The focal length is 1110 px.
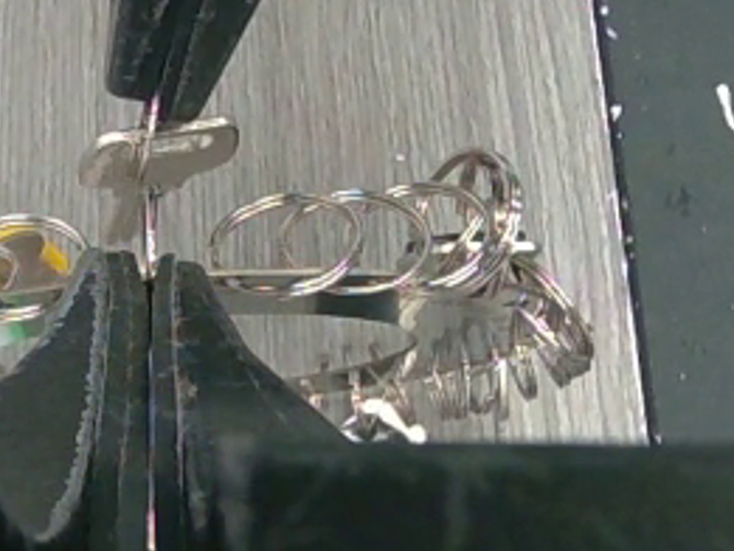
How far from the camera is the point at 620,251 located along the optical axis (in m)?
0.313

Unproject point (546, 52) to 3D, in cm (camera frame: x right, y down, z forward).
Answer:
(5.1, -6.4, 32.5)

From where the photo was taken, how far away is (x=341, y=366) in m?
0.304

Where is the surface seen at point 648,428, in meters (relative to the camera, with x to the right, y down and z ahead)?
(0.070, 0.038, 0.302)

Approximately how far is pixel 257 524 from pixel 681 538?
0.042ft

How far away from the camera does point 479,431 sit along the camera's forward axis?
0.302 metres

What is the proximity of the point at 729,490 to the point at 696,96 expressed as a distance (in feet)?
0.986

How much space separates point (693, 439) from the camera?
311 mm

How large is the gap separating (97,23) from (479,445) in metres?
0.311

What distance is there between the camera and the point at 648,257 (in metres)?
0.312

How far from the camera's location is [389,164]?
12.50 inches

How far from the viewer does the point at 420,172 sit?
1.041 feet

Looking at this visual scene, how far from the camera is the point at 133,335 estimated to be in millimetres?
112

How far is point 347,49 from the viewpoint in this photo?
0.325 metres

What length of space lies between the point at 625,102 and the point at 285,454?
0.982 feet

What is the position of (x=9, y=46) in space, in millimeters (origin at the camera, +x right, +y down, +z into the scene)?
(-109, -70, 324)
